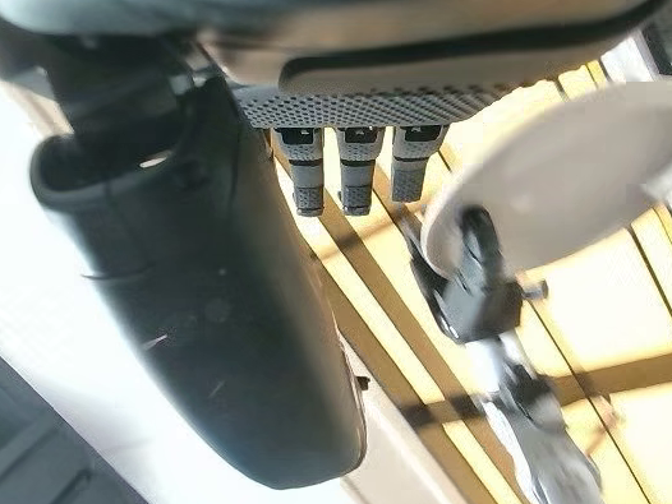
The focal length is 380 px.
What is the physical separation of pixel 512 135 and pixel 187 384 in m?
0.27

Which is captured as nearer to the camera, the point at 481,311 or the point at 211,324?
the point at 211,324

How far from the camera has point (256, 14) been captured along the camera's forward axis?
0.05 metres

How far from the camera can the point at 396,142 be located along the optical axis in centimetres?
14.4

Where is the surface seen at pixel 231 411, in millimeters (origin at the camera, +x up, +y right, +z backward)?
(-30, -19, -69)

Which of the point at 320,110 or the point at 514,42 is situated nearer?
the point at 514,42

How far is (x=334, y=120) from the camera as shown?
89 millimetres

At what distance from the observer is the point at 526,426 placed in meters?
0.36

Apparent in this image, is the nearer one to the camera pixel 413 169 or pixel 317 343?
pixel 317 343

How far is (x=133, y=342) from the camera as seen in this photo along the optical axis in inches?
2.40

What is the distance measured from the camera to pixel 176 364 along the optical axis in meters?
0.06

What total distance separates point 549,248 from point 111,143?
39.0 centimetres

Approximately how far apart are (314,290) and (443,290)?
1.083 ft

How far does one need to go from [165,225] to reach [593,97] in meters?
0.29

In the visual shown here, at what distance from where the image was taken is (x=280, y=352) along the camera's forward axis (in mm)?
65

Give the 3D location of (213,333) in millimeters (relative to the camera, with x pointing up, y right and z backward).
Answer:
(-13, -20, -60)

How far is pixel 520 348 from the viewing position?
372mm

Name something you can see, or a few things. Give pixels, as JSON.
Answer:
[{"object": "plate", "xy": [562, 169]}]
